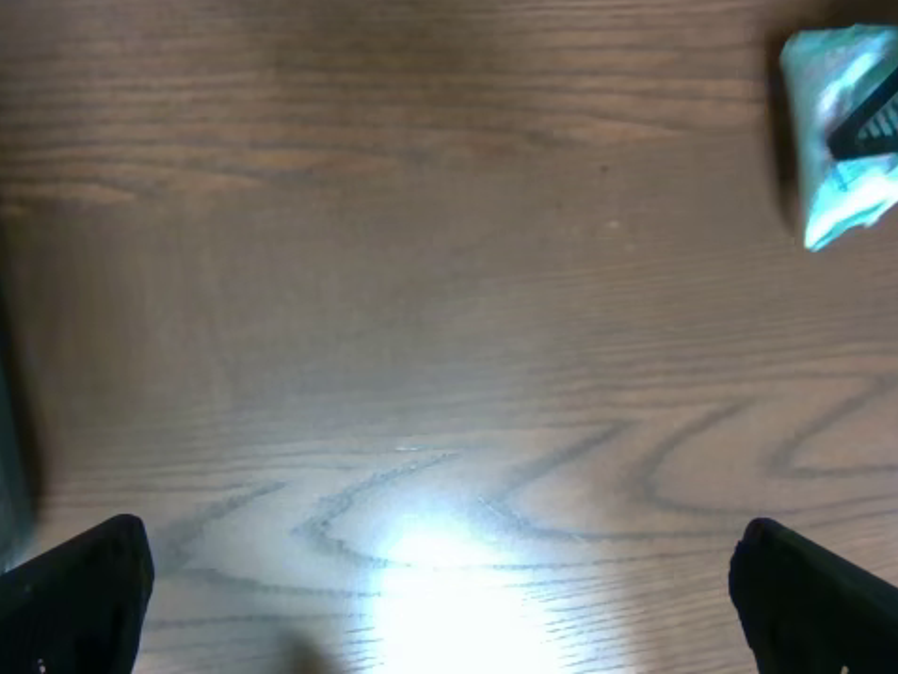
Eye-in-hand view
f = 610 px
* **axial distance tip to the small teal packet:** 0.316 metres
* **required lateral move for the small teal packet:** Right
